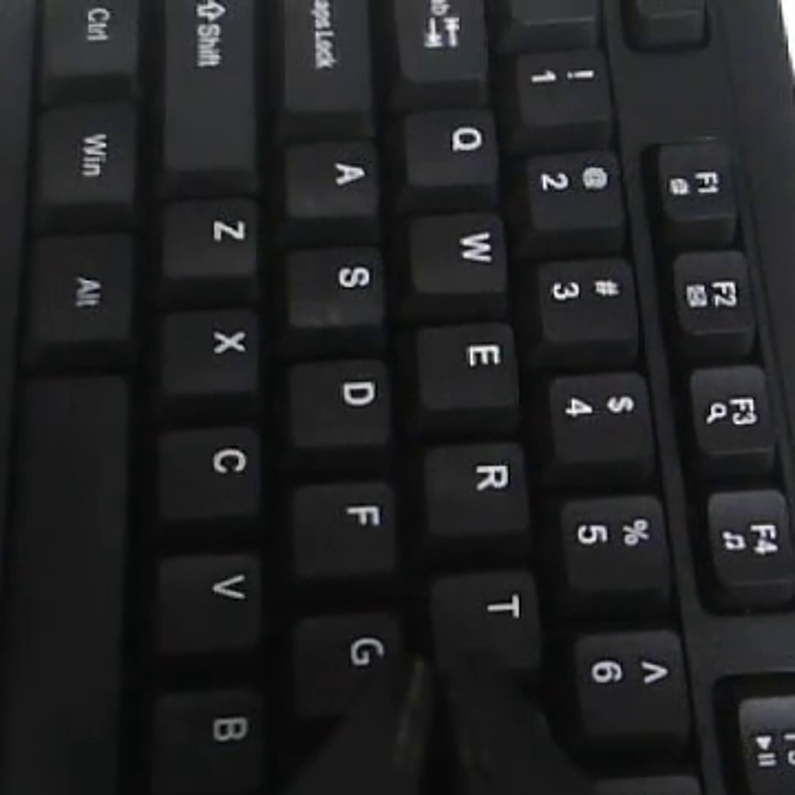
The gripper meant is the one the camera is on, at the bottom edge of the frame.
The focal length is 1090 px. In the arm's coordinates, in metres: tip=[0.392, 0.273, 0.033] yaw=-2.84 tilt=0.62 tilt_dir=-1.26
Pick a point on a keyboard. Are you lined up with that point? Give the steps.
Keyboard: pixel (363, 336)
Spot straight below the gripper: (431, 789)
Offset right in the image ≈ -0.011 m
Offset up in the image ≈ 0.065 m
Image right, in the arm's axes = (cos(yaw), sin(yaw)) = (cos(-2.84), sin(-2.84)) = (-0.955, -0.297)
Image up, in the arm's axes = (-sin(yaw), cos(yaw)) = (0.297, -0.955)
Move = offset right × image right + offset up × image up = -0.011 × (-0.955, -0.297) + 0.065 × (0.297, -0.955) = (0.030, -0.059) m
Target = tip + move = (0.392, 0.273) + (0.030, -0.059) = (0.422, 0.214) m
Length of the move = √(0.030² + (-0.059)²) = 0.066 m
Lined up (within 0.02 m)? 0.066 ≥ 0.02, so no
